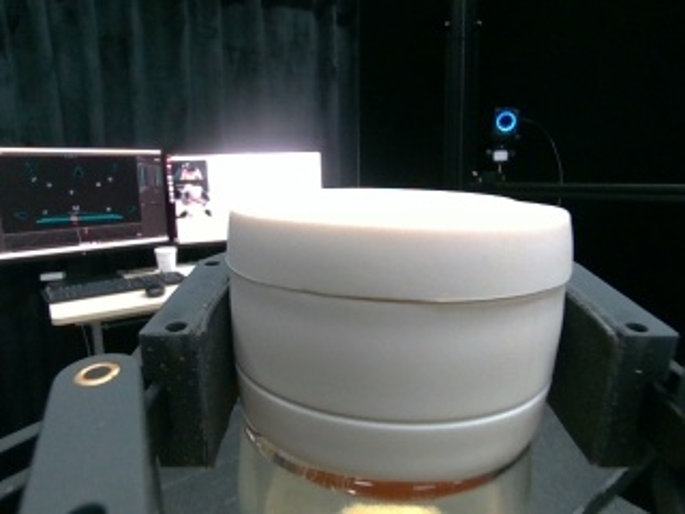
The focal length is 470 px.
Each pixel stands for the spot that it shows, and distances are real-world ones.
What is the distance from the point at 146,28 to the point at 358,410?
193.0 centimetres

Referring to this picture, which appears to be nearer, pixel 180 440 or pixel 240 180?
pixel 180 440

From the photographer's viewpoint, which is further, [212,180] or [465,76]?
[212,180]

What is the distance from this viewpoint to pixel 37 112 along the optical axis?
152.6 cm

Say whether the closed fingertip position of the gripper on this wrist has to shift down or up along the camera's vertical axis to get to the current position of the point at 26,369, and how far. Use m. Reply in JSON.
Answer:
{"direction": "down", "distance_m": 0.384}

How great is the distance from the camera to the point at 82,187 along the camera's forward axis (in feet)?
5.009

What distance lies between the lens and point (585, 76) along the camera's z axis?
1201 millimetres

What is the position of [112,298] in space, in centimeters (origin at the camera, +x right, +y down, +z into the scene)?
(-65.6, 11.9, 131.2)

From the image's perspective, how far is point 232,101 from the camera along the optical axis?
1.863 m

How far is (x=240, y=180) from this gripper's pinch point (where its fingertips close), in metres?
1.790

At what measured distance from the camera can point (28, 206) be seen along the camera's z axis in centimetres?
143.5

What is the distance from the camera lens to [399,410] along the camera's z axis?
61 millimetres

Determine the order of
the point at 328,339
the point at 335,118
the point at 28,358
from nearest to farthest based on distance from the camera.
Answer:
the point at 328,339 → the point at 28,358 → the point at 335,118

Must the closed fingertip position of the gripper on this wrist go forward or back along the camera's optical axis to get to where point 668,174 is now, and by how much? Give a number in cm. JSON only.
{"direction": "forward", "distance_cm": 96.8}

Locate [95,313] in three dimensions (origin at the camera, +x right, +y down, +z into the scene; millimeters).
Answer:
(-651, 150, 1210)

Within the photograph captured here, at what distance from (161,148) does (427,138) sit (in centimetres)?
94.6

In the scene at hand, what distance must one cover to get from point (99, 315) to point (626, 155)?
1.401 meters

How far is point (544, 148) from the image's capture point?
130.6cm

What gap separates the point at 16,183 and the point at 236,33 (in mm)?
985

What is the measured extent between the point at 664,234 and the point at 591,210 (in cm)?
17.1

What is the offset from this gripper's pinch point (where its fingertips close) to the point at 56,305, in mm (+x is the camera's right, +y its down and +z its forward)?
(-797, 126, 1152)

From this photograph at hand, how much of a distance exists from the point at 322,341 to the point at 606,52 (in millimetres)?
1378

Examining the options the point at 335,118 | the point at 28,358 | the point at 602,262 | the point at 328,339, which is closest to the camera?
the point at 328,339

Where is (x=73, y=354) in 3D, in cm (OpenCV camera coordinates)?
(-97.2, 35.3, 165.9)

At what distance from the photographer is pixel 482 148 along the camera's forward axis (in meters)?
1.429

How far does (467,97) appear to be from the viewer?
4.575 feet

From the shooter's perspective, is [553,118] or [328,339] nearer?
[328,339]
